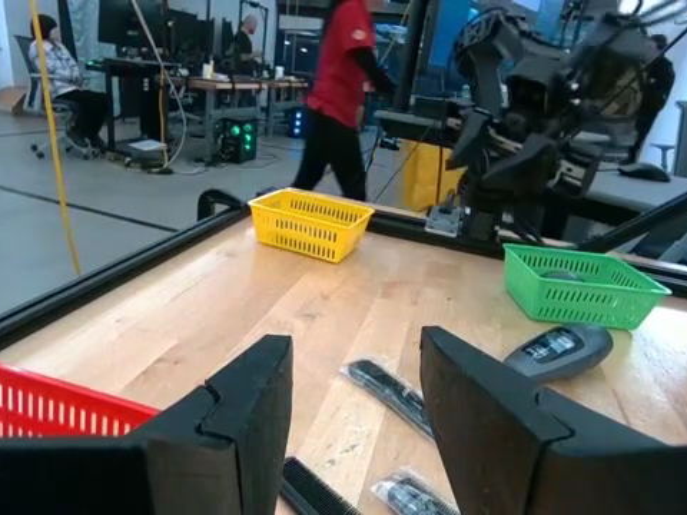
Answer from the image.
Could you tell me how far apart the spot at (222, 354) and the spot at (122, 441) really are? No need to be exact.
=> Approx. 15in.
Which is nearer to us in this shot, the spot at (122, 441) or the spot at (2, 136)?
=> The spot at (122, 441).
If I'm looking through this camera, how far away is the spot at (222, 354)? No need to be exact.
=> Approx. 16in.
